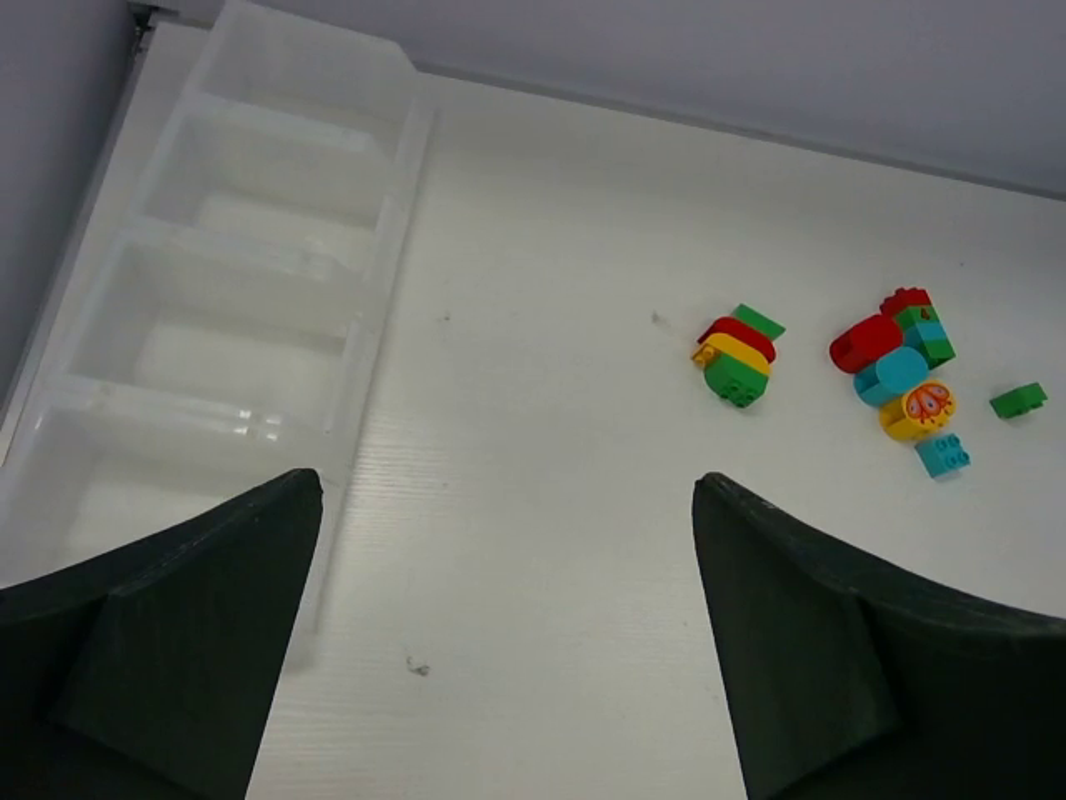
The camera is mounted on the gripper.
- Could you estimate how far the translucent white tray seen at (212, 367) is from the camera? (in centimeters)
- That's 48.2 centimeters.
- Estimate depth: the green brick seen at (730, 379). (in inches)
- About 21.6 inches from the camera.
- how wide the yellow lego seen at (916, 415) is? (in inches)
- 1.6 inches wide.
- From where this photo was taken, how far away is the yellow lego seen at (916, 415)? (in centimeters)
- Its depth is about 57.3 centimeters.
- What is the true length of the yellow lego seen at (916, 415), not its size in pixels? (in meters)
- It comes to about 0.068 meters.
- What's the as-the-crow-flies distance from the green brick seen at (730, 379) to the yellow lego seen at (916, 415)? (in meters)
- 0.179 meters
